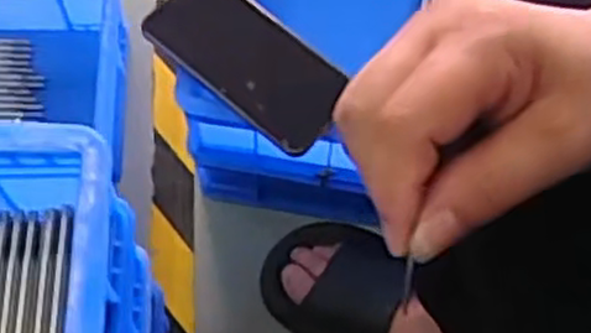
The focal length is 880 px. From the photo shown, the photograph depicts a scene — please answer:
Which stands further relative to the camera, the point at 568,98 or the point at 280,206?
the point at 280,206

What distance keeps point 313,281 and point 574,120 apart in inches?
19.00

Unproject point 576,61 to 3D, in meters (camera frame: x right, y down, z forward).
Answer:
(0.092, -0.034, 0.287)

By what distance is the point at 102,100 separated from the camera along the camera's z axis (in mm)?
780

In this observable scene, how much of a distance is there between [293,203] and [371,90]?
545 millimetres

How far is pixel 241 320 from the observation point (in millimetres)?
804

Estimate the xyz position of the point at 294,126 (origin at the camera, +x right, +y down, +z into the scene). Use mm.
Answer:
(0, -29, 640)

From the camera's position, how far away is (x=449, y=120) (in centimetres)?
27.6

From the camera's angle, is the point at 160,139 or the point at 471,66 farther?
the point at 160,139

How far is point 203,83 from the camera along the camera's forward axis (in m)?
0.658

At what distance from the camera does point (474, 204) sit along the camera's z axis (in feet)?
0.938

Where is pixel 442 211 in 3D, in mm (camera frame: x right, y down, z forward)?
(48, 14, 286)

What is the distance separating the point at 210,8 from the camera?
671 mm

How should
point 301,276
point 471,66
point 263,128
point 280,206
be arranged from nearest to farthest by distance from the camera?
1. point 471,66
2. point 263,128
3. point 301,276
4. point 280,206

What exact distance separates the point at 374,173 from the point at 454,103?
37 millimetres

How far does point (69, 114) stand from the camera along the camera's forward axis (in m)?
0.860

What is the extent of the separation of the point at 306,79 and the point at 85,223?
28.4 centimetres

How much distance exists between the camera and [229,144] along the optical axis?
0.742 metres

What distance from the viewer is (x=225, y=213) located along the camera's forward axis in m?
0.835

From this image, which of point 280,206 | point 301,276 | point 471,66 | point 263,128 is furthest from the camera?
point 280,206

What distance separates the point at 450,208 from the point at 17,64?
2.312 feet
